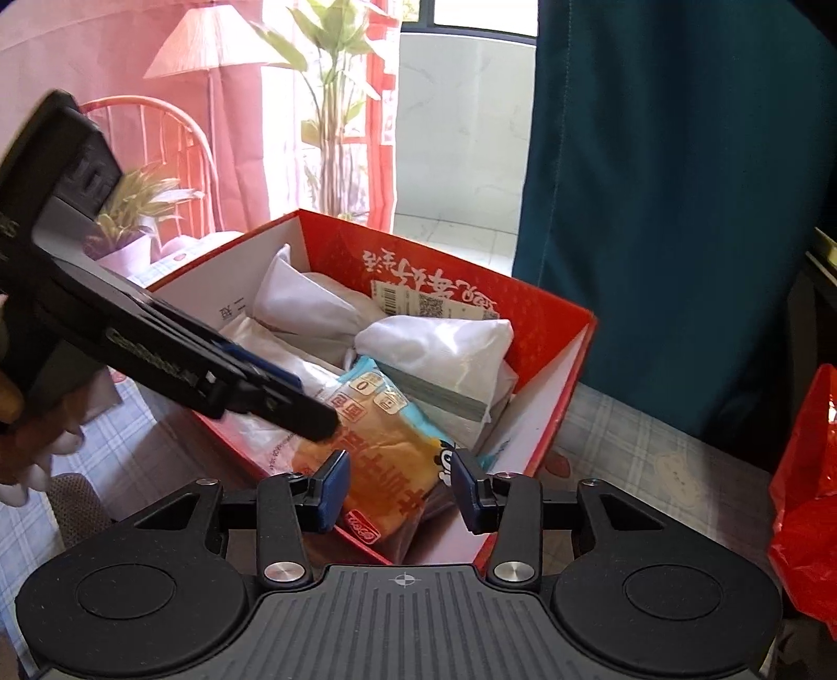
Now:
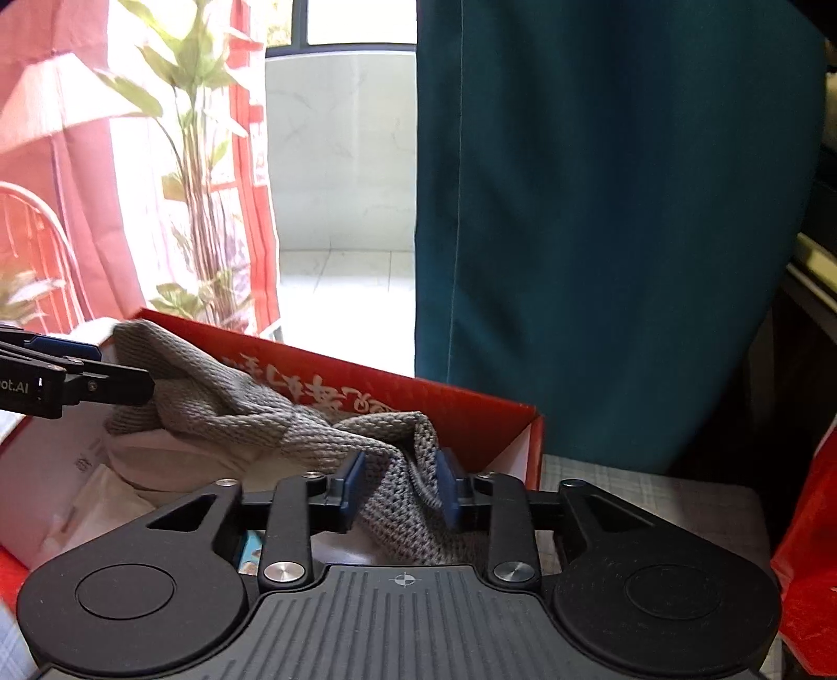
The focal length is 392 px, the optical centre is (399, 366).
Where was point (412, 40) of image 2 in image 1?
[533, 32]
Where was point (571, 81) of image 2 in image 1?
[645, 91]
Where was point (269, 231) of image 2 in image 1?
[389, 187]
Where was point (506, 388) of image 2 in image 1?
hidden
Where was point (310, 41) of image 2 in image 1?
[436, 20]
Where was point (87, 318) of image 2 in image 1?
[217, 229]
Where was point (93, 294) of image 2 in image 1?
[227, 209]
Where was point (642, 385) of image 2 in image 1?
[686, 341]
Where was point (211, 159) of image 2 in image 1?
[346, 114]
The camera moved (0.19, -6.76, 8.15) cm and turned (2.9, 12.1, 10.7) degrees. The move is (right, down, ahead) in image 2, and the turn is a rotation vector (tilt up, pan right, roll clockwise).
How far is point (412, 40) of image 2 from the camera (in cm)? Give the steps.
Match in image 1: (533, 32)
Lens distortion: too large to triangulate
Depth by eye ≈ 133.6 cm
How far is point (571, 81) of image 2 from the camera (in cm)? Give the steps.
Match in image 1: (645, 91)
Lens distortion: too large to triangulate
Depth by eye ≈ 17.3 cm
